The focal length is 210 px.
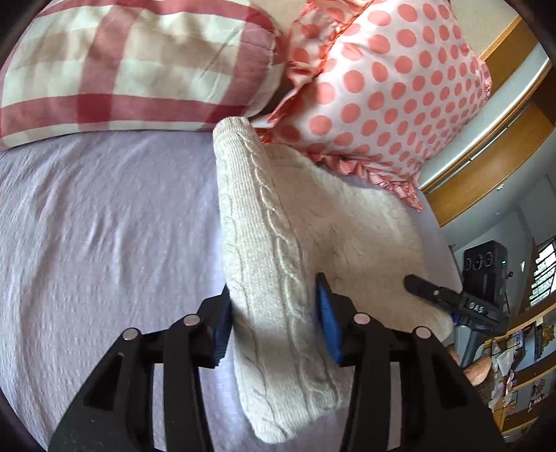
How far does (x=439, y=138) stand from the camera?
0.31 meters

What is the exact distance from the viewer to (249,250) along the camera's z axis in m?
0.10

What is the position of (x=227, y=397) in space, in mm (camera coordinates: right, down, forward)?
(-31, 107, 101)

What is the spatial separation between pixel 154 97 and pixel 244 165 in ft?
0.34

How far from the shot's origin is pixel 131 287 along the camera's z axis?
10.7 centimetres

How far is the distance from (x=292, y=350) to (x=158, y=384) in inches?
3.36

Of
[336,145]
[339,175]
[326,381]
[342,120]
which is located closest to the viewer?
[326,381]

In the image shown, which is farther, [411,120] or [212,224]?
[411,120]

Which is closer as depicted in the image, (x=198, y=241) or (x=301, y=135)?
(x=198, y=241)

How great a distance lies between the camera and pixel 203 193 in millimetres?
170

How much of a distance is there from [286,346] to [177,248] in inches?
3.86

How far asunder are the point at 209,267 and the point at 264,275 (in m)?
0.06

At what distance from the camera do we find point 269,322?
0.09 m

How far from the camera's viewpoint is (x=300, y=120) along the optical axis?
0.766 ft

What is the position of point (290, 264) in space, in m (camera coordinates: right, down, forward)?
(0.007, 0.018, 0.101)

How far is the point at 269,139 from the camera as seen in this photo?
252 millimetres

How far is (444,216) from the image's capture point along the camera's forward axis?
131.9 cm

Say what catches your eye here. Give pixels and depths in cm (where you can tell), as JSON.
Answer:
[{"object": "pink polka-dot ruffled pillow", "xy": [382, 87], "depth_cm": 19.9}, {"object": "lilac bedsheet", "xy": [104, 243], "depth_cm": 10.7}, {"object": "red-checked pillow", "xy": [121, 70]}, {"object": "folded cream cable-knit sweater", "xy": [271, 250]}]
